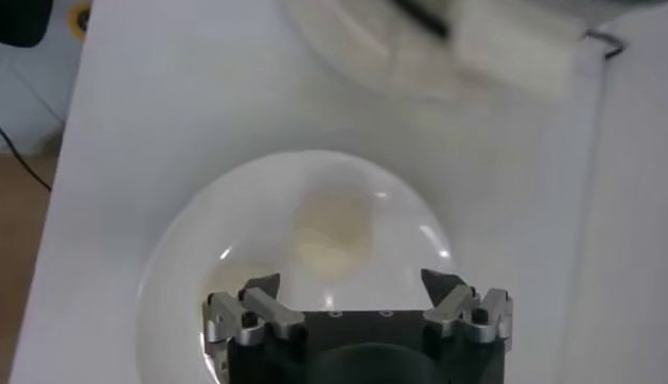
depth difference (the spot at (11,272) farther than the bun seen at (332,224)): 457 mm.
depth difference (the spot at (52,158) farther than the spot at (602,103)): 318 mm.
depth difference (the spot at (591,346) farther than the spot at (322,255)): 58 mm.
depth difference (the spot at (596,307) farther than the spot at (348,38)): 56 mm.
point-to-point distance the bun seen at (332,224)–the spot at (348,38): 192 mm.
